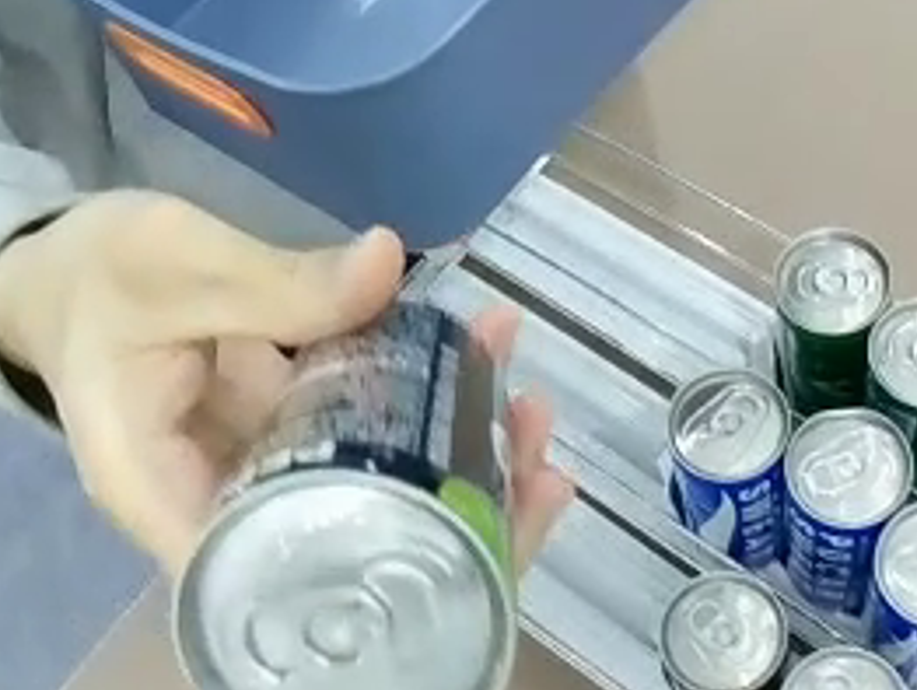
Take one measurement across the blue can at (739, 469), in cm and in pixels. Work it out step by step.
True size ≈ 4.4 cm
Endpoints: (673, 469), (782, 469)
Size in the image = 782 - 673 = 109 px
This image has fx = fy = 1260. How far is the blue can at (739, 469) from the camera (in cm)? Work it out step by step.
Depth = focal length * true size / size in the image = 1260 * 4.4 / 109 = 50.9 cm
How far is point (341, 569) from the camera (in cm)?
23.4
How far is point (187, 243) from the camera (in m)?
0.32
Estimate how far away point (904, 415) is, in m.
0.50
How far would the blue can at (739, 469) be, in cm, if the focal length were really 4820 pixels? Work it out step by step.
Depth = focal length * true size / size in the image = 4820 * 4.4 / 109 = 194.6 cm
